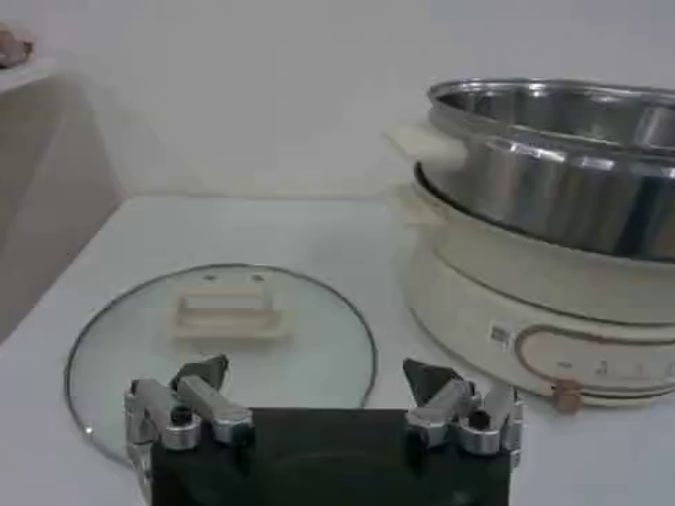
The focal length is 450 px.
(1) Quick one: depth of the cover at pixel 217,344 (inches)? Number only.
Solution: 17.1
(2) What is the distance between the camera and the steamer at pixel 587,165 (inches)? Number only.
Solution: 11.6
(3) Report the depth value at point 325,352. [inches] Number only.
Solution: 17.2
